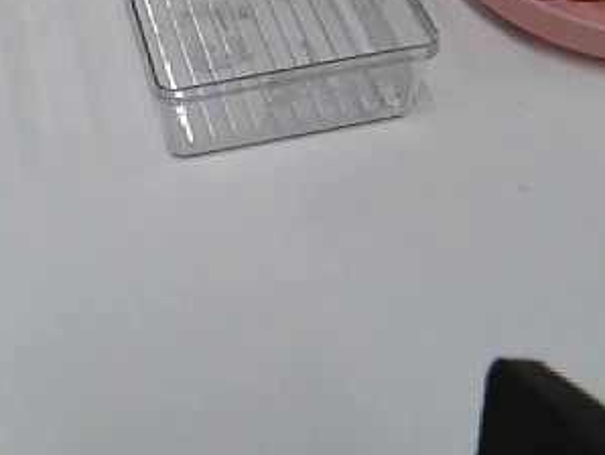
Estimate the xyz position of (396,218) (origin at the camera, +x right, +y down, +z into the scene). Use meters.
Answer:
(0.042, -0.004, 0.459)

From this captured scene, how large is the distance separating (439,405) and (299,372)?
0.055m

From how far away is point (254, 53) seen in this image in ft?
1.702

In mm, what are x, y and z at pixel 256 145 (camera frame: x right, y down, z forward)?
(-22, -39, 480)

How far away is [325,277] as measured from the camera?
43.5cm

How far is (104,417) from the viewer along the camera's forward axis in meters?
0.386

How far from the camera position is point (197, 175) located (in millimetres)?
465

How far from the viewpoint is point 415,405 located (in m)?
0.401

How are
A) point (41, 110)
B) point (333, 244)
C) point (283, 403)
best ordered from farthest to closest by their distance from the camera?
point (41, 110), point (333, 244), point (283, 403)

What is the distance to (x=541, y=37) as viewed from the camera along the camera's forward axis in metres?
0.538

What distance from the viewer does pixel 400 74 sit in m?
0.475

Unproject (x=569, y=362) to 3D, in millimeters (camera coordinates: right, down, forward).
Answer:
(104, 53, 420)

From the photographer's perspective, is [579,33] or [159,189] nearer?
[159,189]

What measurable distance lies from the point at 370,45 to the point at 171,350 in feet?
0.687

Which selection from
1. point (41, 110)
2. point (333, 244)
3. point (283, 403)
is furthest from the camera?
point (41, 110)

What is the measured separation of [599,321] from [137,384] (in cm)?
19.0

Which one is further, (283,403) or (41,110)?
(41,110)

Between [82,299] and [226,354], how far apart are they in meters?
0.066

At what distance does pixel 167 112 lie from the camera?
458 mm

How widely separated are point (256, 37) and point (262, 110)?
72mm

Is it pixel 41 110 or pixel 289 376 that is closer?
pixel 289 376

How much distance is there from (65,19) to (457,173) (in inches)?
8.72

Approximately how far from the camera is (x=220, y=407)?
393mm
